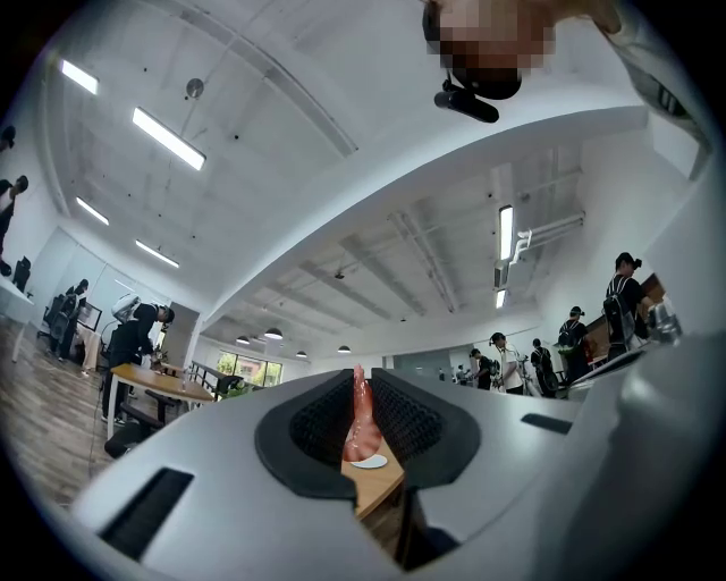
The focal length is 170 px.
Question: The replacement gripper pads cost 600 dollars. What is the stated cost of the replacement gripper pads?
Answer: The stated cost of the replacement gripper pads is 600 dollars.

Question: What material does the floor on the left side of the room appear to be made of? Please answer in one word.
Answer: Wood

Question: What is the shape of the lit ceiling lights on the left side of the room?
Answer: The lit ceiling lights are long, narrow rectangles.

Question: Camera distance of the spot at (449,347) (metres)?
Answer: 5.42 m

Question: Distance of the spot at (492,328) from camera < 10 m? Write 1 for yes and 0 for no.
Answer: 1

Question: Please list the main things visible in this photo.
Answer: Gripper, reddish object, people, tables, ceiling lights, windows

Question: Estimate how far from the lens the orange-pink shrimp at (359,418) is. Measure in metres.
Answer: 0.10 m

